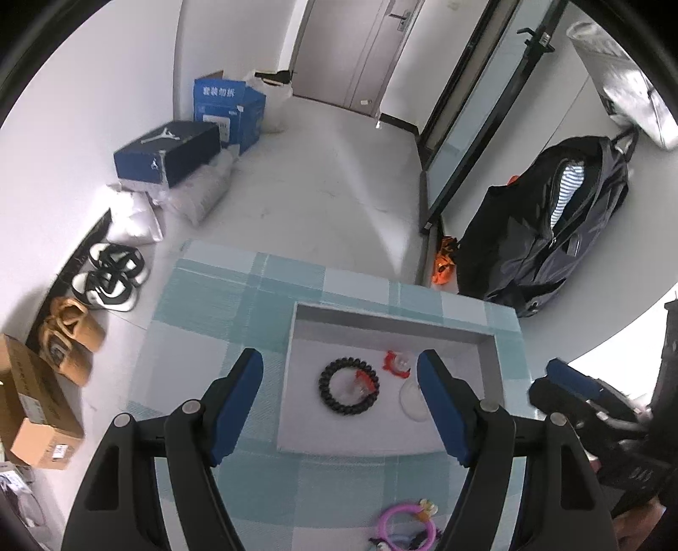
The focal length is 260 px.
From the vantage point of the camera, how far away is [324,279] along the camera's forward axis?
26.8 centimetres

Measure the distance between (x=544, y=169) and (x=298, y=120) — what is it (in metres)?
1.644

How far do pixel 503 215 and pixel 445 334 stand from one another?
0.360 m

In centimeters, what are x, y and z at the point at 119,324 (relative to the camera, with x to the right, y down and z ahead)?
(-60.9, 9.7, 53.2)

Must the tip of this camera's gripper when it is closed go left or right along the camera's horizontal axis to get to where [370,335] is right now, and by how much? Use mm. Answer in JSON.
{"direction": "right", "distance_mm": 27}

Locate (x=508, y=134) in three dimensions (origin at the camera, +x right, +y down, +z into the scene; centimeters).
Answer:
(56.8, -51.6, 62.0)

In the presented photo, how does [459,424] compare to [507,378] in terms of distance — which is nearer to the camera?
[459,424]

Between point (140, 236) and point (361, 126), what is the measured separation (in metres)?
1.691

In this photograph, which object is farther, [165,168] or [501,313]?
[165,168]

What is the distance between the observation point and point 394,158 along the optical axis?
1498 millimetres

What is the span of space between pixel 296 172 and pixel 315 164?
13.7 cm

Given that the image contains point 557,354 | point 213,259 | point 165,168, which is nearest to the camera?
point 213,259

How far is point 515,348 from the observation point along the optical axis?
0.961 ft

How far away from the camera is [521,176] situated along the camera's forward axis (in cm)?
43.7

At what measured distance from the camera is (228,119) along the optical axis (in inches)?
35.92

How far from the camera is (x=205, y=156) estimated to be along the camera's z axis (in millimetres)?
773

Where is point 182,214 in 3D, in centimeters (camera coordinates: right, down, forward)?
(-53.0, -25.2, 74.7)

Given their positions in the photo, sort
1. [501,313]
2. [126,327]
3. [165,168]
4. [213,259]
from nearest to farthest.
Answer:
[213,259] < [501,313] < [126,327] < [165,168]

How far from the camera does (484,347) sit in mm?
216

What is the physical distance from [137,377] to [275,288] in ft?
0.512

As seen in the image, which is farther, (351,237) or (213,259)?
(351,237)

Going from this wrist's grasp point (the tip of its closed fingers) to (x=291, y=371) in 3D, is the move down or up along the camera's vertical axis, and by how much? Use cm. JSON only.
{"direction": "down", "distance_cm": 3.3}

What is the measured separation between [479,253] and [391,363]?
0.397 metres

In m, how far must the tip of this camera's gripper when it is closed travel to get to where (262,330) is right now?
0.113

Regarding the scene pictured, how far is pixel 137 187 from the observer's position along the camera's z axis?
24.87 inches

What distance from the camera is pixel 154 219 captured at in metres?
0.697

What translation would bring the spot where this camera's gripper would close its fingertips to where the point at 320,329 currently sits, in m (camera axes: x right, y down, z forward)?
(-0.014, -0.002, 0.075)
